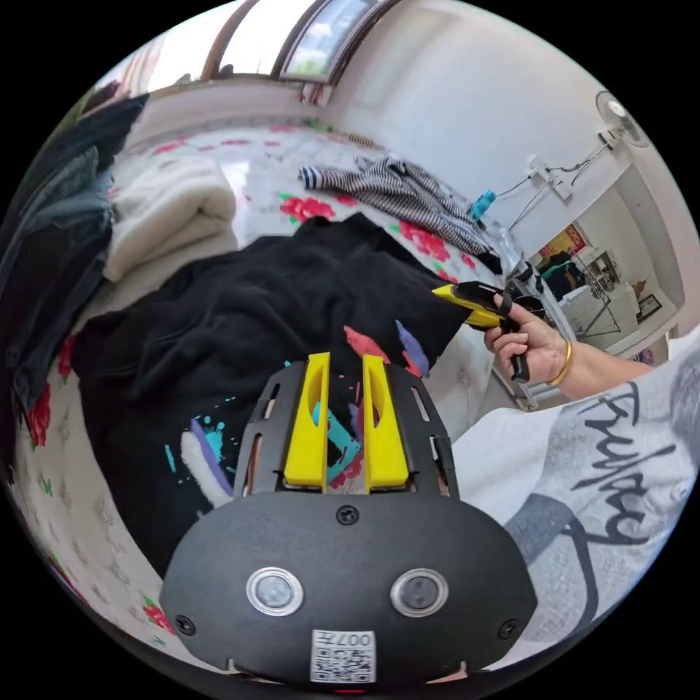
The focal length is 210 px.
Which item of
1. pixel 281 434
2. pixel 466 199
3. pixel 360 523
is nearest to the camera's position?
pixel 360 523

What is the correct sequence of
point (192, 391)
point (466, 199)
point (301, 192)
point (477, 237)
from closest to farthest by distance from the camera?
point (192, 391), point (301, 192), point (477, 237), point (466, 199)

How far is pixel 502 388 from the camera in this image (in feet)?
6.305

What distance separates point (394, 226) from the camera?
600 millimetres

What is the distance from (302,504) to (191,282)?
34.9 centimetres

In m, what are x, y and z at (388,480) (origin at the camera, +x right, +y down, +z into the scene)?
(0.012, 0.042, 0.062)

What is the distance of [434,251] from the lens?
624 mm

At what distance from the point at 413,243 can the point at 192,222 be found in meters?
0.606

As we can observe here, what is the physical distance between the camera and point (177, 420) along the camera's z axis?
190mm

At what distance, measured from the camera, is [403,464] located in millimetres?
66

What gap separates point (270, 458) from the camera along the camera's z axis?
0.212ft

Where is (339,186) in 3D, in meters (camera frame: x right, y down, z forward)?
(-0.046, -0.575, 0.555)

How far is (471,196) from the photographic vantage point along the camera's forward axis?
1.126 m

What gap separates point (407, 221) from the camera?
2.133 feet

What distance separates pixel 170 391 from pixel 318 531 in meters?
0.271

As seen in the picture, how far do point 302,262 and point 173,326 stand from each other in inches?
9.13

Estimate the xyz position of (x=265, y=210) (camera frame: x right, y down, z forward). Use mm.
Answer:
(-225, -377, 424)

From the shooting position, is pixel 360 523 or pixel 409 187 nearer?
pixel 360 523

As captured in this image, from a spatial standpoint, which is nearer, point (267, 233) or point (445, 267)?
point (267, 233)

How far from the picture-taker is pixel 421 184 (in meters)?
0.710

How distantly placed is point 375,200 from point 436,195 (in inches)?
15.02

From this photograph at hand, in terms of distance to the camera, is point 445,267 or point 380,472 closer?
point 380,472

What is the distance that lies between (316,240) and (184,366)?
0.322m
